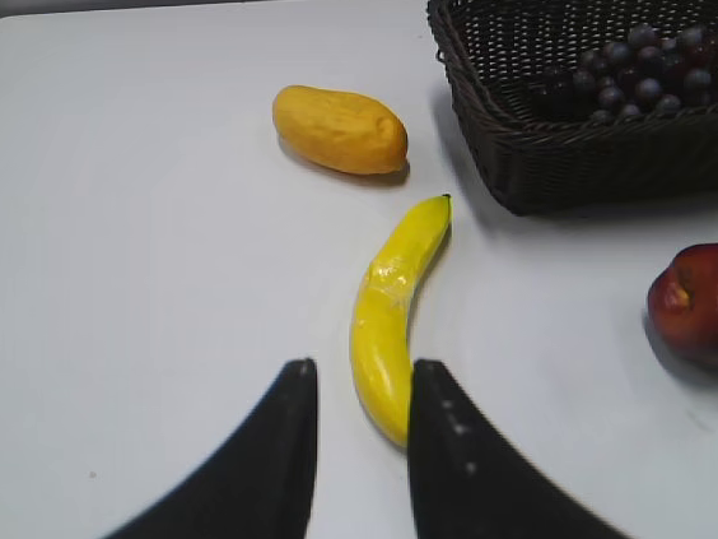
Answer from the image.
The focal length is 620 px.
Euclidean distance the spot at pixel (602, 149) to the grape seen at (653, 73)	11 centimeters
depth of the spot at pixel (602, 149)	38 centimeters
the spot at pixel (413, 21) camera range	61 centimeters
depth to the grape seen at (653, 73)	45 centimeters
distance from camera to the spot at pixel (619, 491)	33 centimeters
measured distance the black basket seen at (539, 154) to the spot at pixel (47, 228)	34 centimeters
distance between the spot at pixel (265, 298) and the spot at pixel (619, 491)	23 centimeters
